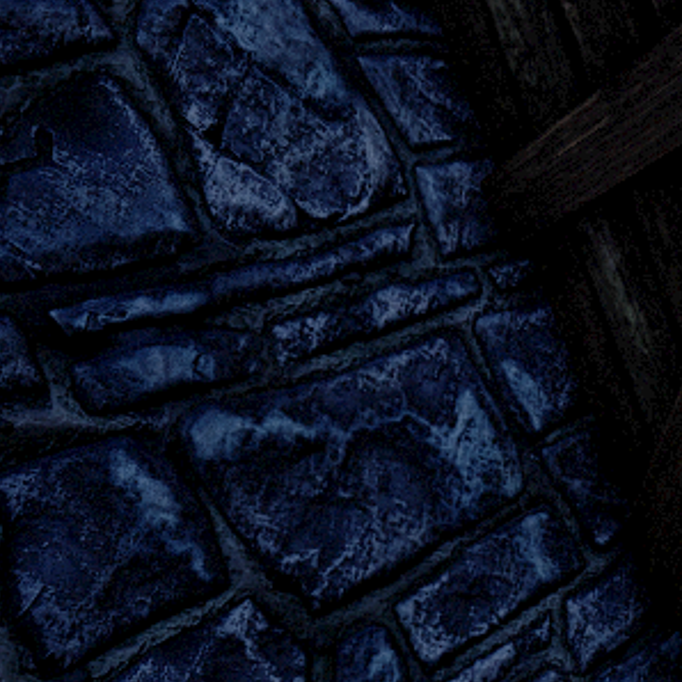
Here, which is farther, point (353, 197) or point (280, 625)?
point (353, 197)

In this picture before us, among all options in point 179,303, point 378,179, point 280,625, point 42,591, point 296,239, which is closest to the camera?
point 42,591

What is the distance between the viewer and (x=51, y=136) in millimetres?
1825

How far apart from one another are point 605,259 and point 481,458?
0.68 metres

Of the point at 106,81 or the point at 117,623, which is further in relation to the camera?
the point at 106,81

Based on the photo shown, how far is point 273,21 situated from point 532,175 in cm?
77

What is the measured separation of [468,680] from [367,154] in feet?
4.81

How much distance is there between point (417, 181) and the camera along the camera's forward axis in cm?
222

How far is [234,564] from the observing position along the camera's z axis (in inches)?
66.5

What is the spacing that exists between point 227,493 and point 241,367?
0.30 meters

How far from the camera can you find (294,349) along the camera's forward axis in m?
1.91

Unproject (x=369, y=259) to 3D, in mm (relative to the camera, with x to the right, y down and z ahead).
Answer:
(93, -205, 2079)

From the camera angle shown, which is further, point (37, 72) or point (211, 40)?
point (211, 40)

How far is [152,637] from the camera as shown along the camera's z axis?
1.58 meters

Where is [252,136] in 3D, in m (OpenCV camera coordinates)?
(-0.19, -0.48, 2.04)

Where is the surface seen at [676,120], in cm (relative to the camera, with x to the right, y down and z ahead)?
(79, -51, 171)

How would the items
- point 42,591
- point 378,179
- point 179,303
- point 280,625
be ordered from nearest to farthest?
point 42,591, point 280,625, point 179,303, point 378,179

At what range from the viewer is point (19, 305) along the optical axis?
169 centimetres

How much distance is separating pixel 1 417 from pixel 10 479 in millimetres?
123

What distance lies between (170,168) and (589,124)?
3.36 feet

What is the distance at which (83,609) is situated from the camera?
1.55 meters

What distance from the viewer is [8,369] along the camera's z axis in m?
1.64

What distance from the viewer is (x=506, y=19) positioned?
219cm
